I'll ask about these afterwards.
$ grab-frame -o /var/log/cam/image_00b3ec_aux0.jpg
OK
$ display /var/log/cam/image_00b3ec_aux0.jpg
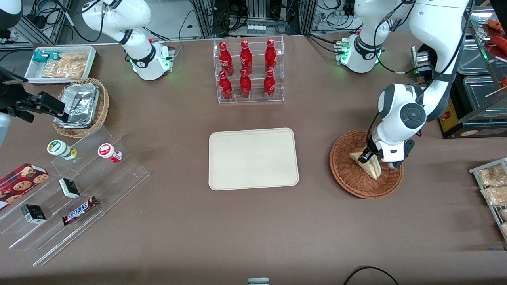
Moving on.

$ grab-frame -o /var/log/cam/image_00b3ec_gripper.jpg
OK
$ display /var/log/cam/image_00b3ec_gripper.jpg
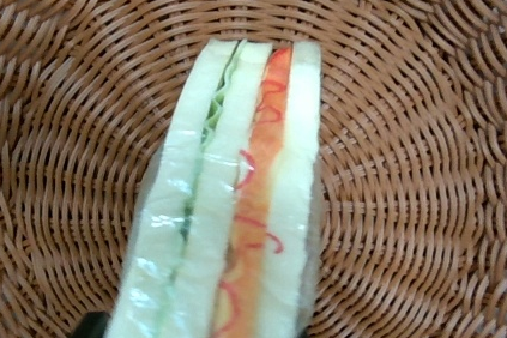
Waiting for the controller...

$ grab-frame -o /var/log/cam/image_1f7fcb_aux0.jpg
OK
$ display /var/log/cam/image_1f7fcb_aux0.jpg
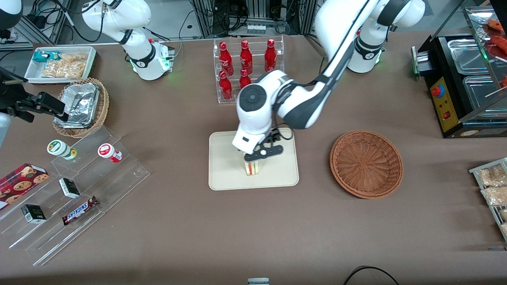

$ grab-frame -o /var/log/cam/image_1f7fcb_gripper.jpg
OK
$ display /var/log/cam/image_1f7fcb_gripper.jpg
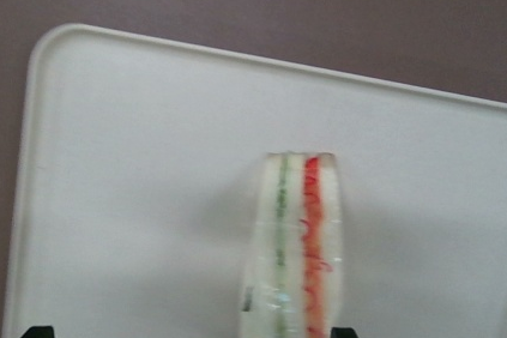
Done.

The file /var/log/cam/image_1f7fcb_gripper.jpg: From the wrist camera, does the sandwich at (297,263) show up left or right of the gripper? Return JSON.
{"answer": "right"}
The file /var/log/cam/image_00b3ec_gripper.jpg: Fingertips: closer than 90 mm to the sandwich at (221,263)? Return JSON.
{"answer": true}
